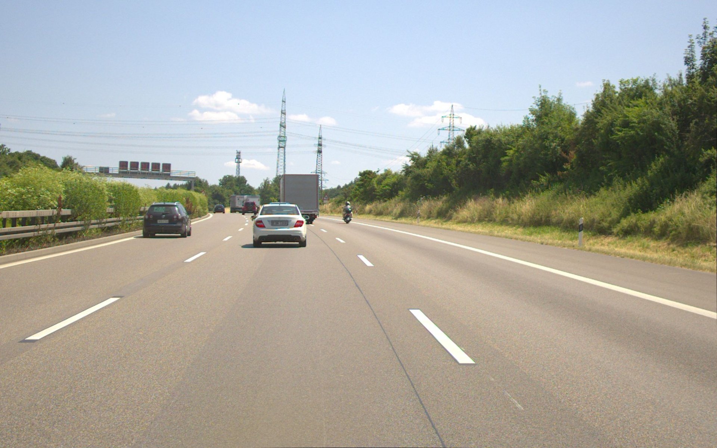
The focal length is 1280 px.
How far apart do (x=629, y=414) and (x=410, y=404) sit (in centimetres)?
163

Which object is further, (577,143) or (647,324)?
(577,143)

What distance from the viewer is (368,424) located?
870 centimetres

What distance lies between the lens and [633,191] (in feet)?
177

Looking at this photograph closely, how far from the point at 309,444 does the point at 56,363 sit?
179 inches

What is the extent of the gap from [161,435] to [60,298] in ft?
37.8

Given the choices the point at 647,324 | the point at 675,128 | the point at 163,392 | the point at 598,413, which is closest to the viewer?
the point at 598,413

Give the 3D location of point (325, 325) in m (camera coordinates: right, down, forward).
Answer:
(-0.38, 1.28, 15.58)

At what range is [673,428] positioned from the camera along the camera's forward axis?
868cm

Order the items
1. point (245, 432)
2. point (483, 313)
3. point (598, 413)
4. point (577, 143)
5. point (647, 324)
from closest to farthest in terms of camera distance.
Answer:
point (245, 432) → point (598, 413) → point (647, 324) → point (483, 313) → point (577, 143)

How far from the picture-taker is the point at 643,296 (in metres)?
20.9

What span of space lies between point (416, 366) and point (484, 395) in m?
1.90

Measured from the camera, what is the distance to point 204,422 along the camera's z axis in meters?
8.73

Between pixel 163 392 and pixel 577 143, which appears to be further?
pixel 577 143

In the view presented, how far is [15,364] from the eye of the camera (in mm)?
11744

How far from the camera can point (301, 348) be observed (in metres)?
13.1

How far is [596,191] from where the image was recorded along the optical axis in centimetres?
6325

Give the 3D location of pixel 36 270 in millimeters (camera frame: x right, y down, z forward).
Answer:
(-6722, 1070, 26910)

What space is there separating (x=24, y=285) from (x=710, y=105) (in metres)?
35.3

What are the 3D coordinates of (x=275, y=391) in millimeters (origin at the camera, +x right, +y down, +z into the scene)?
(-644, 1359, 10199)

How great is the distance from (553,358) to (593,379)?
1478 mm

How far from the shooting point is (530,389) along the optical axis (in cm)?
1043

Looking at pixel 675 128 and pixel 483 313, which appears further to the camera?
pixel 675 128
